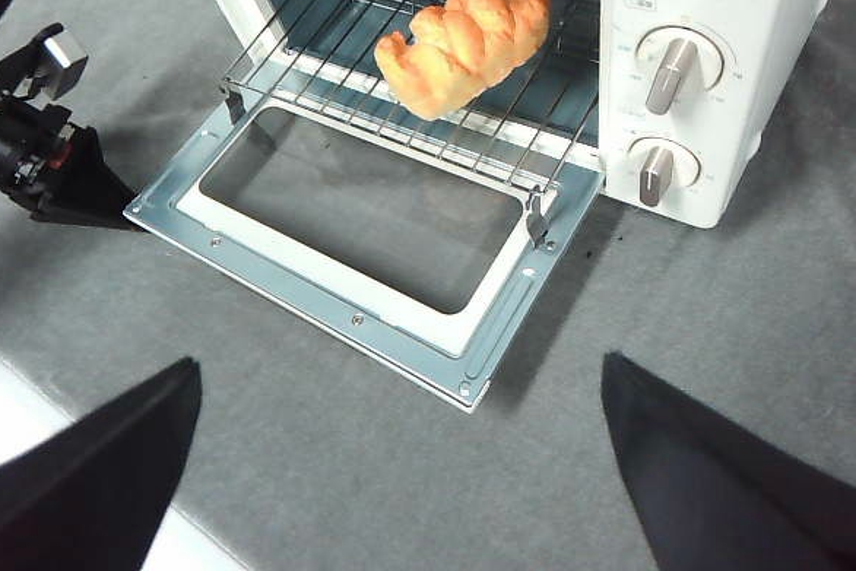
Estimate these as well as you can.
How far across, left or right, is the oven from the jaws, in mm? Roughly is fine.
6 to the right
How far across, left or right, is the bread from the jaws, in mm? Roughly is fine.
43 to the right
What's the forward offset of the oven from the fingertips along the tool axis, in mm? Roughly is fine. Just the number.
322
